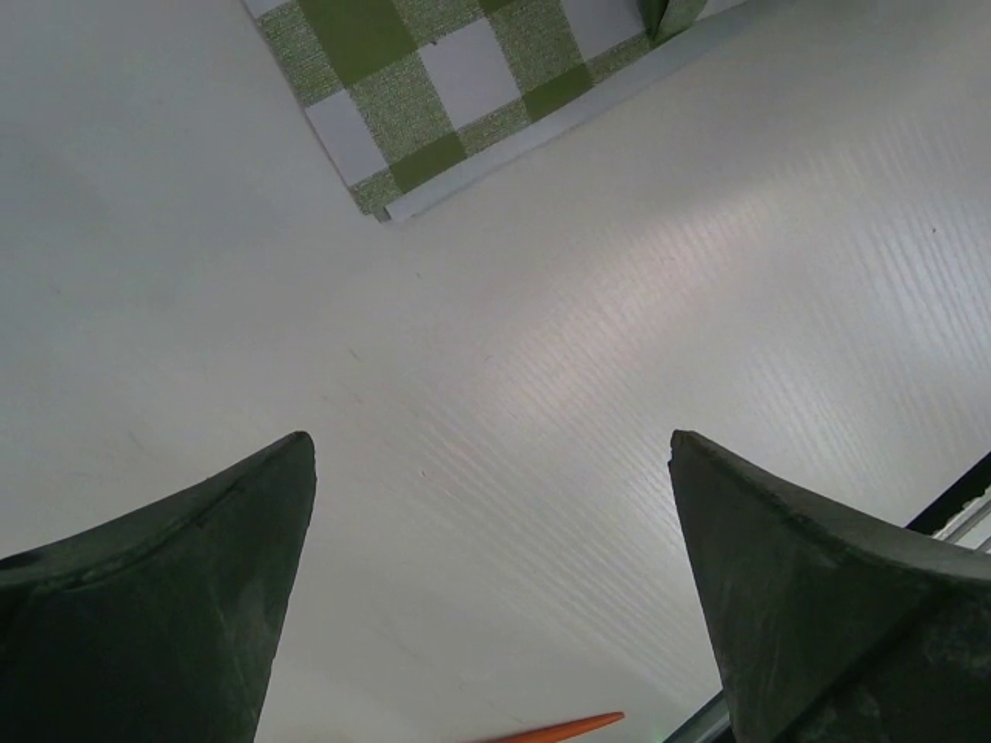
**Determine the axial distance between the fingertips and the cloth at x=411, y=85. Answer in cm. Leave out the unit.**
10.4

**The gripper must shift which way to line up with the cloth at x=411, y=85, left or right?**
left

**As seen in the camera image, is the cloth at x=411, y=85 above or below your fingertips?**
above

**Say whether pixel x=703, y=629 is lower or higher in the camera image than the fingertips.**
lower

